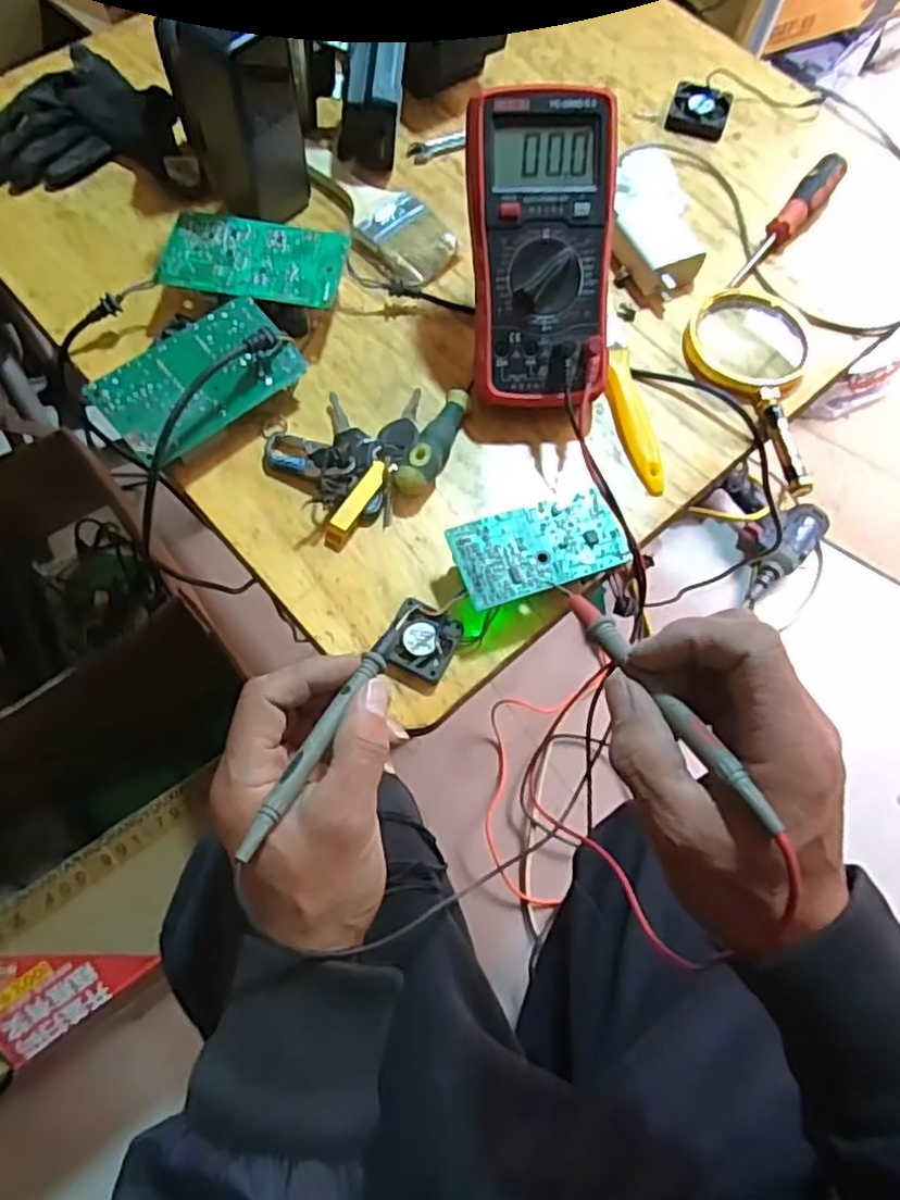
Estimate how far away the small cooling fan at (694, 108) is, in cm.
62.0
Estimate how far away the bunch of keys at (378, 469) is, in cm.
47.0
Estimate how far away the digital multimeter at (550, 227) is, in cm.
44.9
